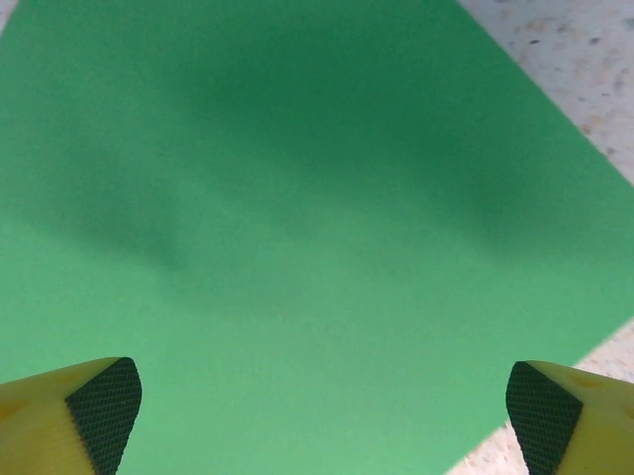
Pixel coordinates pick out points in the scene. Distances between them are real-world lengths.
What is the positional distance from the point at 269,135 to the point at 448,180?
0.053 metres

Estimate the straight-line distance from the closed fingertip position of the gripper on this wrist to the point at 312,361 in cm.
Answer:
3.9

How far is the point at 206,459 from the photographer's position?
0.473 feet

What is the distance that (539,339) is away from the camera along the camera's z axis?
5.07 inches

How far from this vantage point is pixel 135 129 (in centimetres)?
10.7

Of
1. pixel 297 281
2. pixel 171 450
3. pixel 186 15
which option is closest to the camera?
pixel 186 15

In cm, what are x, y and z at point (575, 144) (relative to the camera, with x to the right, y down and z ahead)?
(7.4, -2.6, 10.9)

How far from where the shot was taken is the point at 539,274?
121 mm

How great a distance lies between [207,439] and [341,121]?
0.122 m

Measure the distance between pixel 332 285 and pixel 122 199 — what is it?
0.068 meters

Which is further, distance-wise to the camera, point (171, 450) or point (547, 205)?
point (171, 450)

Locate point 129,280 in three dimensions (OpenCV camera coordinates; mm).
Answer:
(-59, 14, 121)

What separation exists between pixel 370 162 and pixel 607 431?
0.078m

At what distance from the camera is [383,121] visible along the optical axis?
4.21 inches

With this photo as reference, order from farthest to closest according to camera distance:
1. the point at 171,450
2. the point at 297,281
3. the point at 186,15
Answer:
the point at 171,450
the point at 297,281
the point at 186,15

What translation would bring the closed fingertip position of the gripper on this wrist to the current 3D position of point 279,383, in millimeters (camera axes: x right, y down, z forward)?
(-14, 17, 40)

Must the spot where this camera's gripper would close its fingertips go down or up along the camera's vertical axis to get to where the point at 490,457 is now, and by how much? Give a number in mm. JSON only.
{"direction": "down", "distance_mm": 49}

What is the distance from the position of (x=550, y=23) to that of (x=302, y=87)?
0.067 meters

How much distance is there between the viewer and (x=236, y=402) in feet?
0.446

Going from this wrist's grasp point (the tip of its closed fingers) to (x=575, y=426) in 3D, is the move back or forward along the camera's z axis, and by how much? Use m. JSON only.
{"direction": "back", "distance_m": 0.024}

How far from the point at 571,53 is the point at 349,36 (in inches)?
2.34

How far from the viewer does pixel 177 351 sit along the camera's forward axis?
129 mm

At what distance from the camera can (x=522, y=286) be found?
0.123m

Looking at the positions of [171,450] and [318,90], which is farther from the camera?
[171,450]

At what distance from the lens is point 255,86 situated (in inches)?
4.09

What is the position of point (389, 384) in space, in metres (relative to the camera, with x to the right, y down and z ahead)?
(0.025, 0.051, 0.134)

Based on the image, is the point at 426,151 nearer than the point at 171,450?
Yes
